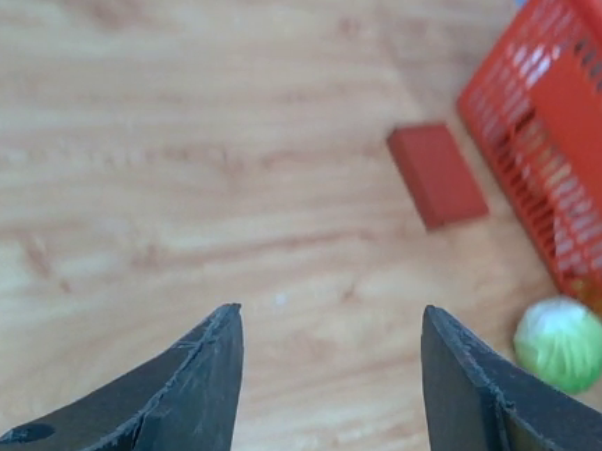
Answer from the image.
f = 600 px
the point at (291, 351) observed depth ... 549 millimetres
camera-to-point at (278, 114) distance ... 669 millimetres
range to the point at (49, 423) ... 79 millimetres
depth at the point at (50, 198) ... 525 millimetres
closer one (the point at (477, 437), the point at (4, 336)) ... The point at (477, 437)
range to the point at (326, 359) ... 559 millimetres
